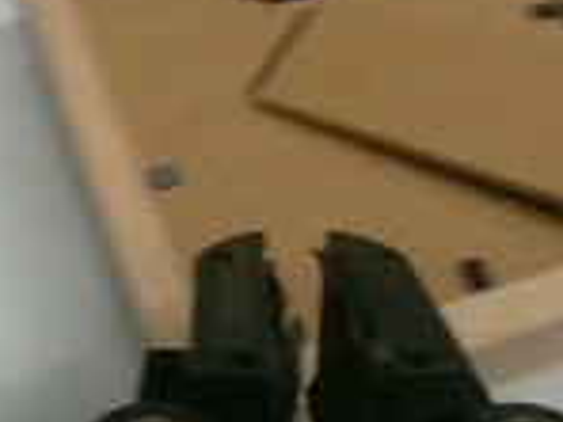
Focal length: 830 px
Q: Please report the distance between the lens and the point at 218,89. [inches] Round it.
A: 6
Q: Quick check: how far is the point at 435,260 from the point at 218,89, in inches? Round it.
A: 2
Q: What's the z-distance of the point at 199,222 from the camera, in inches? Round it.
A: 6
